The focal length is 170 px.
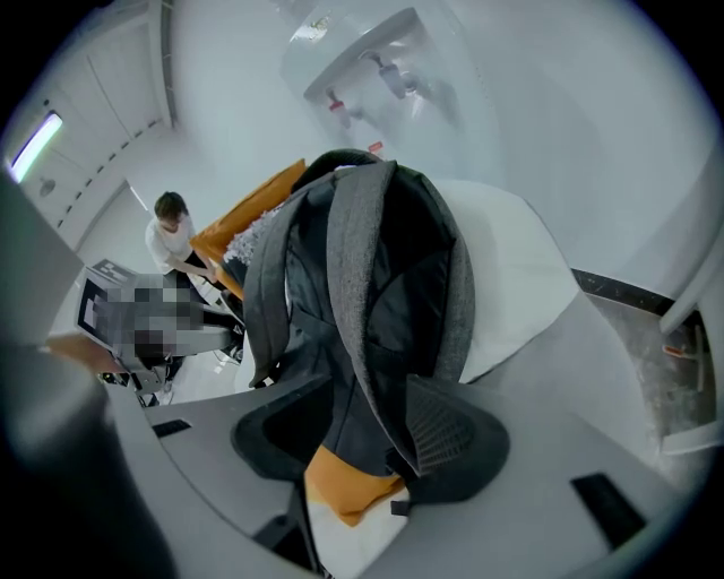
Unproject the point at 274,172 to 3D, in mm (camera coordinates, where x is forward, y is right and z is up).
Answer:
(948, -638, 813)

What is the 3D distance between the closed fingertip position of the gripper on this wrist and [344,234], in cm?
9.4

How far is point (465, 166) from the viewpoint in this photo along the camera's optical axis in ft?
0.638

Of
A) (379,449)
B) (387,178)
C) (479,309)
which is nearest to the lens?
(387,178)

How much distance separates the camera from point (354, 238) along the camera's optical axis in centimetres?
10.8

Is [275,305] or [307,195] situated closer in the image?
[307,195]

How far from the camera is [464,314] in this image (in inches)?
5.44

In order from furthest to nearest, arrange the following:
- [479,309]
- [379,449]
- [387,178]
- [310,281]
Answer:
[310,281] → [379,449] → [479,309] → [387,178]

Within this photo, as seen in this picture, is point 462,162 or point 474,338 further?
point 462,162

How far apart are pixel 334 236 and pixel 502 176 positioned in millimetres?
235

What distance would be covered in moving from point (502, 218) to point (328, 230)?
15.6 cm

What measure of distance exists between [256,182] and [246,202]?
1025mm

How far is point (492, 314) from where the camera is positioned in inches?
5.22

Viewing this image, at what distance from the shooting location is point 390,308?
0.184 m

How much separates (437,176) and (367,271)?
0.241m

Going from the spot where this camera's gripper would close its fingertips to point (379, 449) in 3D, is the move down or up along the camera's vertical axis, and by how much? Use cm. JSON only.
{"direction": "down", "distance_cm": 15.6}

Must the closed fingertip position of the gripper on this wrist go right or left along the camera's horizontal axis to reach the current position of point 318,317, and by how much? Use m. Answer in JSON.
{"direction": "left", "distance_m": 0.076}

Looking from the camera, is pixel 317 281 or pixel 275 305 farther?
pixel 317 281

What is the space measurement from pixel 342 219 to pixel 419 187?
6.5 centimetres

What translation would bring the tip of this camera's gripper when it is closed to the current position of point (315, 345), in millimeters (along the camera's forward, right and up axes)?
(165, -80, -39)

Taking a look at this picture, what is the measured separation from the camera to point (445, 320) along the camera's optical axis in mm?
145

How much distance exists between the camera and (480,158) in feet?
0.557

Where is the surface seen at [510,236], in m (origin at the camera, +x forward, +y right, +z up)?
(0.118, 0.124, 0.046)

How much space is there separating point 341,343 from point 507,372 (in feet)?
0.694

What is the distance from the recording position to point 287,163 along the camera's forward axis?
81.4cm

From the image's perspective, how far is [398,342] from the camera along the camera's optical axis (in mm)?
186

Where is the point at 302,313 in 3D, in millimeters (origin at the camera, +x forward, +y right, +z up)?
(304, -120, -43)
